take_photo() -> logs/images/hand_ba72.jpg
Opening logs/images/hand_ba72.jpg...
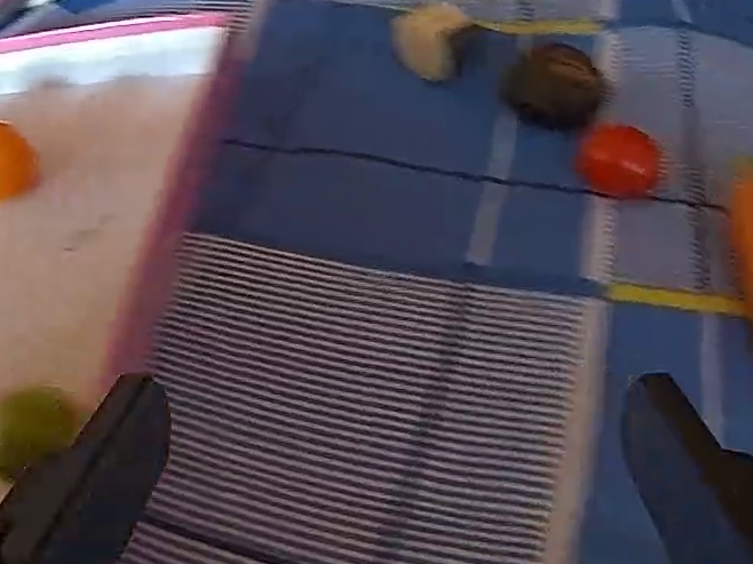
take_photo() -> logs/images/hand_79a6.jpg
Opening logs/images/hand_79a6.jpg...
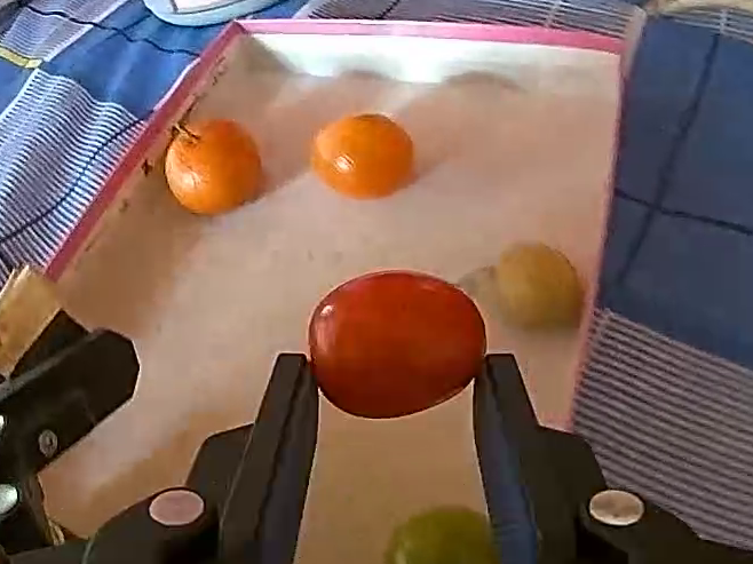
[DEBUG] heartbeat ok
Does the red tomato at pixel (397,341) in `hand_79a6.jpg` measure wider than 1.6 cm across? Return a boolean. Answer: True
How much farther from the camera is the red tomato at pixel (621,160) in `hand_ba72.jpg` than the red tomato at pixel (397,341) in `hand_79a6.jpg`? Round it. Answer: 13 cm.
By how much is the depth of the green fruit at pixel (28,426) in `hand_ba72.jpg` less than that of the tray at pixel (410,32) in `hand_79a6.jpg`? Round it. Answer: 15 cm.
